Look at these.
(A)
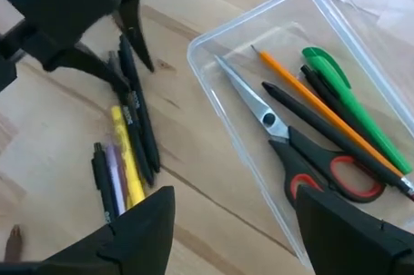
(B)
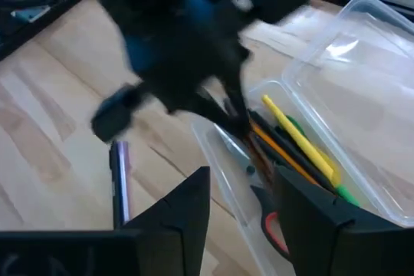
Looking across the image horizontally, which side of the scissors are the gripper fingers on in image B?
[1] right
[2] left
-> 2
